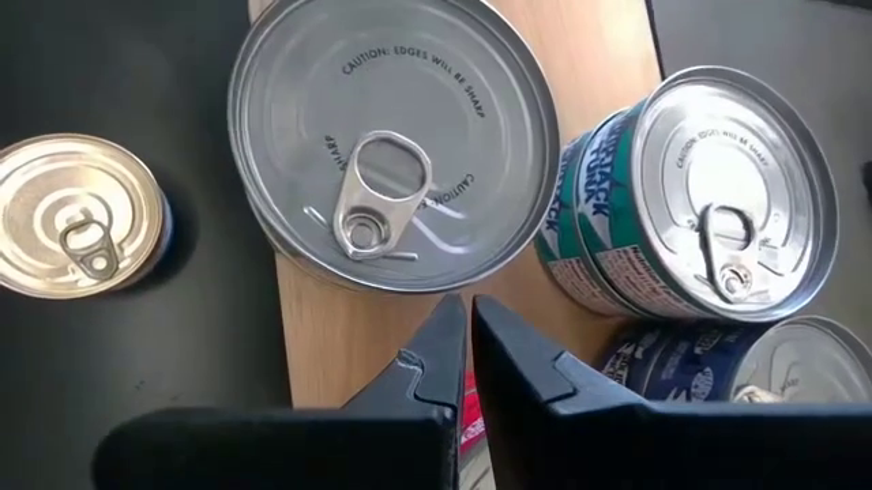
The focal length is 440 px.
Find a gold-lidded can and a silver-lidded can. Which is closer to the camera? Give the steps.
Gold-lidded can: at (86, 223), depth ≈ 23.2 cm
Silver-lidded can: at (395, 138), depth ≈ 11.9 cm
Comparison: 11.9 < 23.2
Answer: silver-lidded can
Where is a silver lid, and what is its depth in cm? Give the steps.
Pixel: (733, 191)
Opposite edges: (685, 71), (782, 314)
Apparent span = √((782 - 685)² + (314 - 71)²) = 262 px
Actual span ≈ 9.3 cm
Distance = focal length · actual span / apparent span = 440 · 9.3 / 262 = 15.6 cm
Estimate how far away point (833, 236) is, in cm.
16.0
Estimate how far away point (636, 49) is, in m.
0.239
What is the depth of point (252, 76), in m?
0.109
